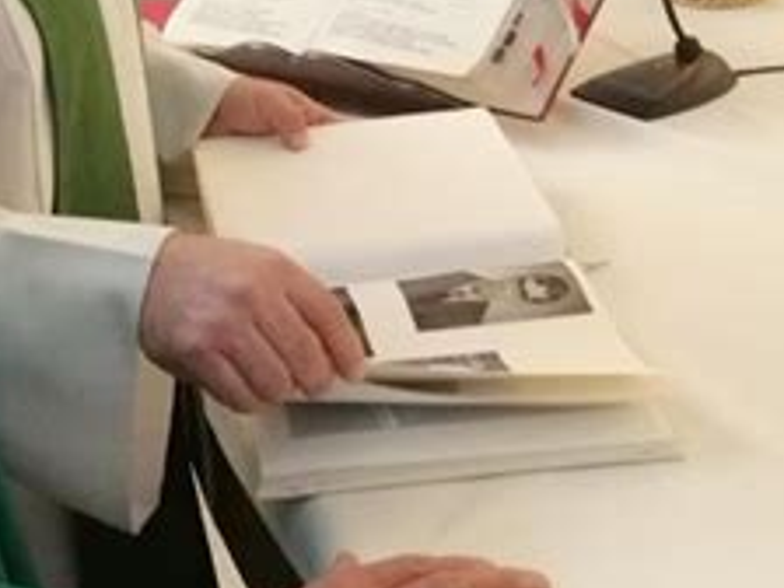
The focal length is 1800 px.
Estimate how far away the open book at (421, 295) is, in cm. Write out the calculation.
Opposite edges: (207, 415), (666, 415)
True span ≈ 25.2 cm
Span in the image = 666 − 207 = 459 px
Depth = focal length × true span / span in the image = 1800 × 25.2 / 459 = 98.8 cm
